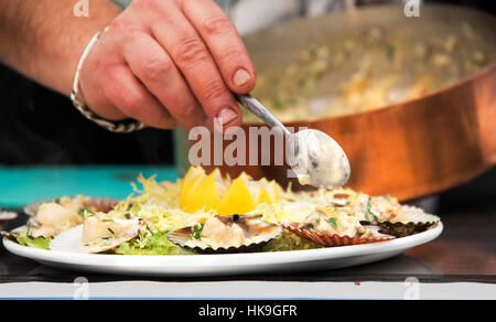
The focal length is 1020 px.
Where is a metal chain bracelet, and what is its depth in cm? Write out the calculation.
Pixel: (87, 111)
Edges: (79, 60), (117, 132)
Size in the image = sqrt((117 - 79)^2 + (132 - 60)^2) = 81 px
Actual size: about 7.5 cm
Distance from the camera = focal length * actual size / size in the image = 1020 * 7.5 / 81 = 94.4 cm
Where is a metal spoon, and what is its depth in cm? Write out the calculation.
Pixel: (306, 150)
Edges: (236, 95), (345, 183)
Size in the image = sqrt((345 - 236)^2 + (183 - 95)^2) = 140 px
Actual size: about 10.4 cm
Distance from the camera = focal length * actual size / size in the image = 1020 * 10.4 / 140 = 75.8 cm
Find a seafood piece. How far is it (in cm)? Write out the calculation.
Pixel: (227, 234)
Edges: (169, 238), (281, 231)
Size in the image = sqrt((281 - 169)^2 + (238 - 231)^2) = 112 px
Actual size: about 7.8 cm
Distance from the camera = focal length * actual size / size in the image = 1020 * 7.8 / 112 = 71.0 cm
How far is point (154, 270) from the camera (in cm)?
67.9
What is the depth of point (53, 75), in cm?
101.1
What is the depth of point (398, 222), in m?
0.76
